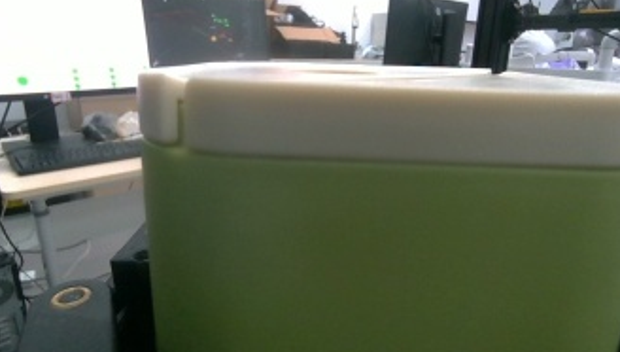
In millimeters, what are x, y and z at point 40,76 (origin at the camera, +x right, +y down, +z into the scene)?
(-719, -265, 1081)

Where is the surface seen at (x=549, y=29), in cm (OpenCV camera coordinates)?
(65.4, -40.1, 113.8)

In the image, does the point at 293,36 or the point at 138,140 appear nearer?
the point at 138,140

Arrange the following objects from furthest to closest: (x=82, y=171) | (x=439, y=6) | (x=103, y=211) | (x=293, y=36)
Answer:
1. (x=293, y=36)
2. (x=439, y=6)
3. (x=103, y=211)
4. (x=82, y=171)

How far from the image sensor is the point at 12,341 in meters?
1.173

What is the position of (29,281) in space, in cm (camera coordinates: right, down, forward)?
(-109.3, 40.8, 155.9)

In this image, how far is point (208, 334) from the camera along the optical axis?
0.060m

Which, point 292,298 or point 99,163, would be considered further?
point 99,163

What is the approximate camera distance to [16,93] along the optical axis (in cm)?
105.5

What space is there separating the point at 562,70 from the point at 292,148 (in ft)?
5.457

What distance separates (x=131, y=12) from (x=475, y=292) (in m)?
1.353

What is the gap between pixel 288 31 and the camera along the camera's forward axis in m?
2.790

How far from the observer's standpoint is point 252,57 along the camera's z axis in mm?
1522

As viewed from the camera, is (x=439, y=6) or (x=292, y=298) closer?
(x=292, y=298)

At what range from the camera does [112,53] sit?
1.179 meters

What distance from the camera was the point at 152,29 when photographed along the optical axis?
131.2 cm

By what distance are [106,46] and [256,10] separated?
56.1cm

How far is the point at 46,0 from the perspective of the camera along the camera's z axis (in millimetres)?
1060

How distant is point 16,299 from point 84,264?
0.518 meters

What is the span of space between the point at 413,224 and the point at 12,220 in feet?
8.920

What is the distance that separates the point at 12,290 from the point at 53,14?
0.785 metres

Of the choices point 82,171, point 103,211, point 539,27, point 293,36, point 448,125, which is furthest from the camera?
point 293,36

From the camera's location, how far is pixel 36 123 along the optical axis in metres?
1.171
